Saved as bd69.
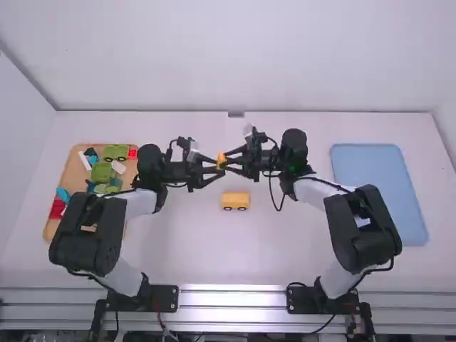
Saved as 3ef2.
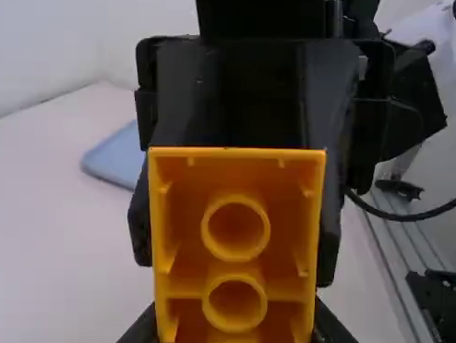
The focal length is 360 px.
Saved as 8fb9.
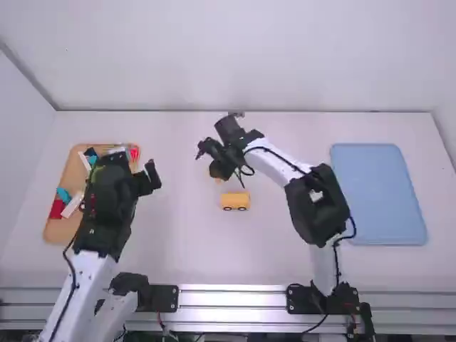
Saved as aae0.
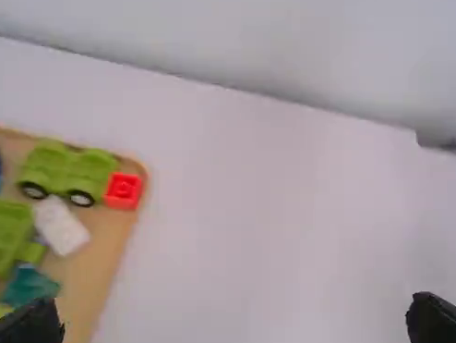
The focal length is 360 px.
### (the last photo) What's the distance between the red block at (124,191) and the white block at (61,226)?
68 mm

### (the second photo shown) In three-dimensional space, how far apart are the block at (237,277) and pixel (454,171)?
1068 mm

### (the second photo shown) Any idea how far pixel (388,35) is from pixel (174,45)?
200 mm

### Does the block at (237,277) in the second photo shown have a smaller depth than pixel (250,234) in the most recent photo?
Yes

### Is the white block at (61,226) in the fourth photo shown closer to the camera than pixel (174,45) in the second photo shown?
No

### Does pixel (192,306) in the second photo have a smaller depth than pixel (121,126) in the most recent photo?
Yes

